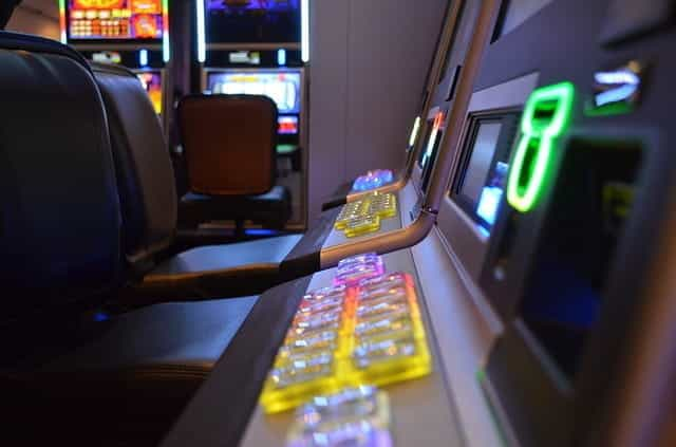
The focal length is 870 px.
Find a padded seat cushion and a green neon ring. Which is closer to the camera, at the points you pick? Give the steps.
Padded seat cushion: pixel (160, 339), depth ≈ 145.6 cm
Green neon ring: pixel (545, 143), depth ≈ 84.6 cm
Depths: 84.6 < 145.6
Closer to the camera: green neon ring
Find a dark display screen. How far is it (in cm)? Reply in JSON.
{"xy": [578, 248], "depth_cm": 75.2}
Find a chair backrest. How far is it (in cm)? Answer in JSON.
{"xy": [139, 163], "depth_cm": 180.3}
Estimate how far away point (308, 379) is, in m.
0.829
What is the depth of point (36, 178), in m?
1.412
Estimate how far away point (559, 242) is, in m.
0.780
